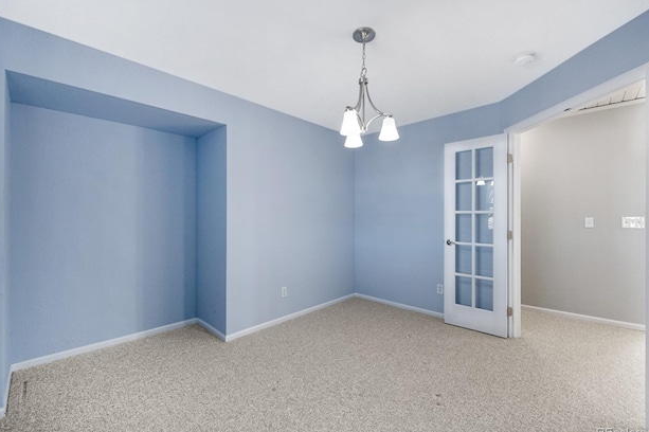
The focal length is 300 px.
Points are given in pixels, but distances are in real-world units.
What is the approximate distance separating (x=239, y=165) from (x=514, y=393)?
3.14m

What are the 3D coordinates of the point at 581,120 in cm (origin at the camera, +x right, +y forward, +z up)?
(321, 371, 119)

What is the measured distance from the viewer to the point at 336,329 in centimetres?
342

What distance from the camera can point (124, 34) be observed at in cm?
212

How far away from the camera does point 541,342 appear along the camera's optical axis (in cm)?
304

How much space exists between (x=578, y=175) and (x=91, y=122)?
551 cm

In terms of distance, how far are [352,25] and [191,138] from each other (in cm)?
246

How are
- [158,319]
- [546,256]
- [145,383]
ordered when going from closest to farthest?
1. [145,383]
2. [158,319]
3. [546,256]

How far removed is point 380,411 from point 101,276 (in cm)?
284

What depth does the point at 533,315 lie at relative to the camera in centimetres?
387

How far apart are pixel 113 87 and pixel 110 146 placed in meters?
0.84

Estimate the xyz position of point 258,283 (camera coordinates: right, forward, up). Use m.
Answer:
(-0.76, 3.47, -0.78)

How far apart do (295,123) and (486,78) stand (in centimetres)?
217

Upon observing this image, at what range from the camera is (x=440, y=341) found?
10.1ft

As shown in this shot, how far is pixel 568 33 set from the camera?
6.67 feet

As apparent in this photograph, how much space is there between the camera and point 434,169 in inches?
153

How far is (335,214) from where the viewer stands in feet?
14.6

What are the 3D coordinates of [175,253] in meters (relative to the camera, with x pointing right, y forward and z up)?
(-1.74, 3.51, -0.44)

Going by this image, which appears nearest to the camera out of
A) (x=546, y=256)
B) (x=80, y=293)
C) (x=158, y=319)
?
(x=80, y=293)

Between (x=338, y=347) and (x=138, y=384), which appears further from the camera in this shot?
(x=338, y=347)

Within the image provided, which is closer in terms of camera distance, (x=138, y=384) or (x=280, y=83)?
(x=138, y=384)

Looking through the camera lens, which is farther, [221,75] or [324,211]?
[324,211]

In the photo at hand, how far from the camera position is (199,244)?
11.9ft
